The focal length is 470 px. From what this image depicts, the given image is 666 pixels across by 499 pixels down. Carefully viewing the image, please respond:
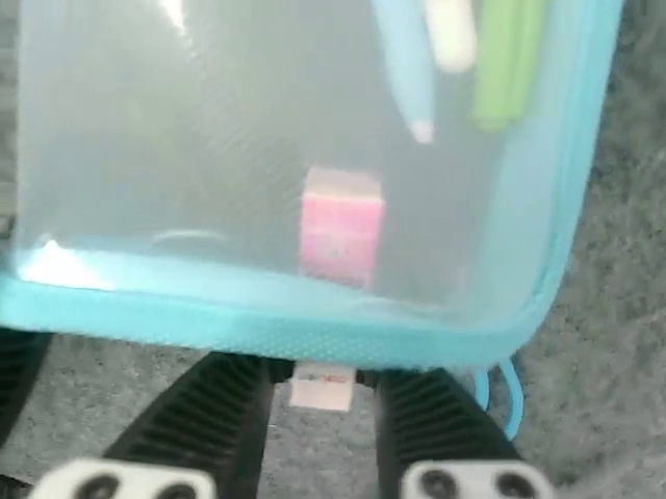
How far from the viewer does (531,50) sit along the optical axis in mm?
152

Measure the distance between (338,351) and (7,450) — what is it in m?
0.24

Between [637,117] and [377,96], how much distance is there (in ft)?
0.32

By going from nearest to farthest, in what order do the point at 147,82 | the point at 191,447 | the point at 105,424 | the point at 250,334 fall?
1. the point at 191,447
2. the point at 250,334
3. the point at 147,82
4. the point at 105,424

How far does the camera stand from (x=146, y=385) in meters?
0.22

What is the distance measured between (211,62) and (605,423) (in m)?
0.23

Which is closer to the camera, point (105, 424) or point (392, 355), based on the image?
point (392, 355)

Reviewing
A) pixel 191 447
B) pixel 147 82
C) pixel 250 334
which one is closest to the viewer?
pixel 191 447

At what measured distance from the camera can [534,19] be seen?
15.3 cm

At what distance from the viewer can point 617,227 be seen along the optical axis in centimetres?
18.5

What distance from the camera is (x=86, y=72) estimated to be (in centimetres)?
15.5

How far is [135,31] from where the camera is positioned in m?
0.15

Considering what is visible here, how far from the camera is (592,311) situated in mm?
201

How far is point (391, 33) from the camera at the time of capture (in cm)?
15.1

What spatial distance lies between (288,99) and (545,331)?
145mm

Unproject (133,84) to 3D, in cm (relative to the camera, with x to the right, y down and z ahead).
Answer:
(-6.7, -5.3, 15.1)

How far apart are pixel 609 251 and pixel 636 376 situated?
6.9 cm

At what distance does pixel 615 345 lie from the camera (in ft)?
0.68

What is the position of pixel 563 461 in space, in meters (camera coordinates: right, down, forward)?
(0.111, 0.107, 0.237)

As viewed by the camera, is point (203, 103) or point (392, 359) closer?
point (392, 359)

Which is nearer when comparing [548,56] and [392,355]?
[392,355]

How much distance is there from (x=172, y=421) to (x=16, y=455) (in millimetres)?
225

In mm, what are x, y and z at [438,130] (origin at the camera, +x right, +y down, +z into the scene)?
(32, -40, 156)
